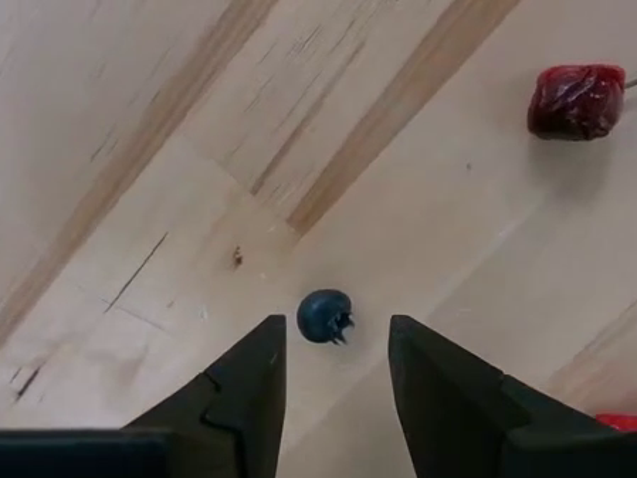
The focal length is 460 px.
To make space for a caption beside the dark red berry seen at <578, 99>, away from the tiny dark blue berry seen at <325, 315>, should the image be padded on the right or left edge? Answer: right
To drag a selection box from the center of the tiny dark blue berry seen at <325, 315> to the center of the dark red berry seen at <578, 99> in top-origin pixel coordinates, would the y displacement be positive or negative? Answer: negative
If this photo were flipped left to right, which half would the dark red berry seen at <578, 99> appear in, left or right? Answer: left
